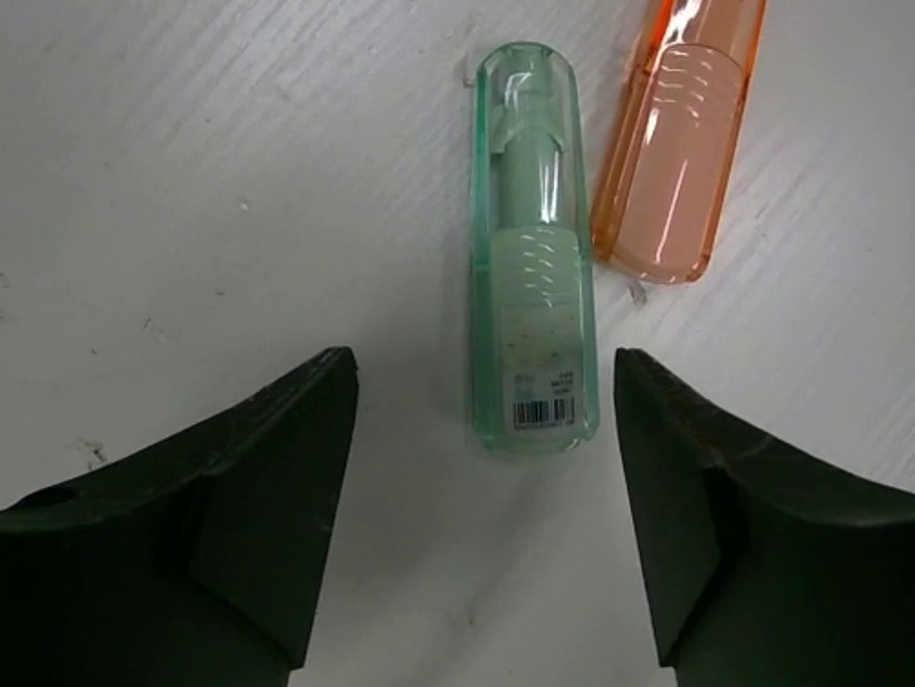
From the camera's view, which side of the orange pen at pixel 671,152 should I push, right or left, to slide it away from the green pen at pixel 533,316? Left.
Which direction, as seen by the camera, would carry the green pen at pixel 533,316 away from the orange pen at pixel 671,152 rather than toward it: left or right? Left.
